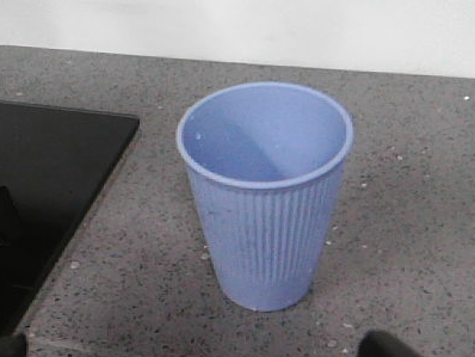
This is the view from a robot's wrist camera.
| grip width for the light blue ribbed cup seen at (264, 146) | 0.073 m |
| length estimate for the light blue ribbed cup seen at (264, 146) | 0.116 m |
